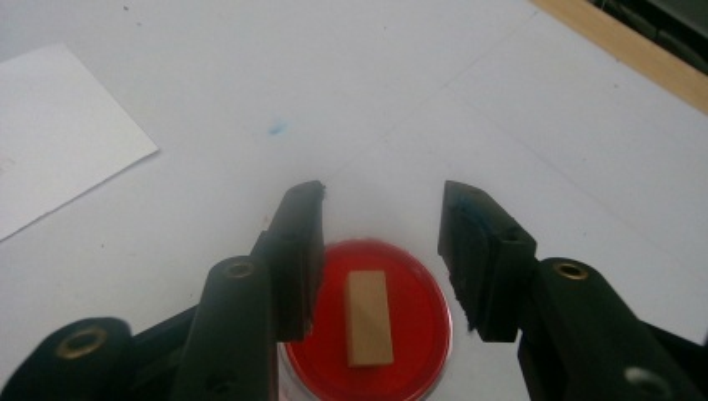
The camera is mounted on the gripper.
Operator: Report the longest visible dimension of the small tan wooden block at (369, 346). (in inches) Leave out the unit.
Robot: 1.4
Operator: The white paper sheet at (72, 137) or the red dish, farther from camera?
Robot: white paper sheet
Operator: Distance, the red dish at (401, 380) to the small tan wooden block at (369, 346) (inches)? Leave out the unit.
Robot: 1.2
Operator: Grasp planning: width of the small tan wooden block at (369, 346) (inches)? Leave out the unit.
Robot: 0.6
